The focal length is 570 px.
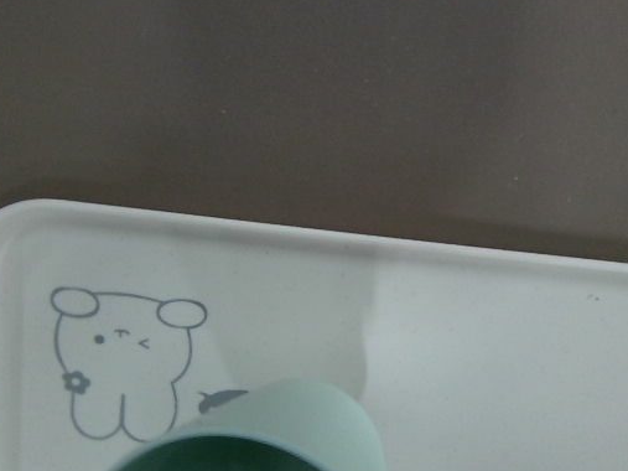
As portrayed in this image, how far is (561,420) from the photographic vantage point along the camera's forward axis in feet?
0.773

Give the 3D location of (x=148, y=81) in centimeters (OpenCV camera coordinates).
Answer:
(-6.1, -5.7, 21.3)

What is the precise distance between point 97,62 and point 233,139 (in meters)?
0.056

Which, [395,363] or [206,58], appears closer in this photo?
[206,58]

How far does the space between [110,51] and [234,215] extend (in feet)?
0.245

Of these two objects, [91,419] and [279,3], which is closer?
[279,3]

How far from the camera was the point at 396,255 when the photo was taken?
22.2 centimetres

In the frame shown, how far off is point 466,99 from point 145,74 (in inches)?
4.72

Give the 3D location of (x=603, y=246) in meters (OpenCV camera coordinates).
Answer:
(0.116, 0.004, 0.223)

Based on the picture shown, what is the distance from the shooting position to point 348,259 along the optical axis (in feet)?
0.730

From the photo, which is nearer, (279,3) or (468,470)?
(279,3)

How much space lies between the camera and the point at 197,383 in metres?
0.234

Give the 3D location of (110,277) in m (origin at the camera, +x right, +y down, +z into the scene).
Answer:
(-0.078, 0.016, 0.225)

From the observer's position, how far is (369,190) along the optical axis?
220mm

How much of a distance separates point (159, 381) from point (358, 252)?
0.096m

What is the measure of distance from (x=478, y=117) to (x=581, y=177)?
0.048 m

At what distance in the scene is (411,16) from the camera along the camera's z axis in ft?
0.678

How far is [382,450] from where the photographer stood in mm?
237

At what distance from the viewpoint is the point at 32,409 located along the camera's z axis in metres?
0.237

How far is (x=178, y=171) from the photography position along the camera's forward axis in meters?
0.220

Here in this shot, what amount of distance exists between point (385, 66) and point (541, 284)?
105mm
